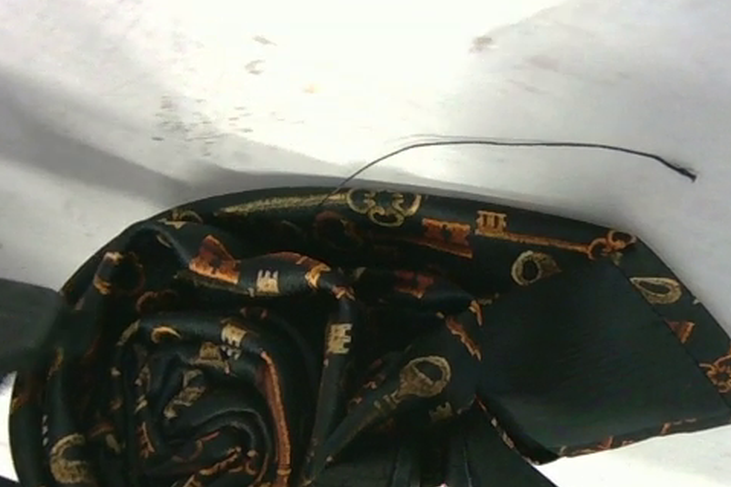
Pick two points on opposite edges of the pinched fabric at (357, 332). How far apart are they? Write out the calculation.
Physical size ≈ 12.5 cm
Opposite edges: (14, 391), (676, 278)
Size in the image = √((676 - 14)² + (391 - 278)²) = 672 px
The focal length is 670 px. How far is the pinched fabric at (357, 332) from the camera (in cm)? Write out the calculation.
Distance from the camera = focal length × physical size / size in the image = 670 × 12.5 / 672 = 12.5 cm
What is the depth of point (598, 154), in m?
0.101
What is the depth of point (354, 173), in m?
0.115
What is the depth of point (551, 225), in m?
0.112
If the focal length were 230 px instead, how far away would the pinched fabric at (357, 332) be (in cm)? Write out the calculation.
Distance from the camera = focal length × physical size / size in the image = 230 × 12.5 / 672 = 4.3 cm
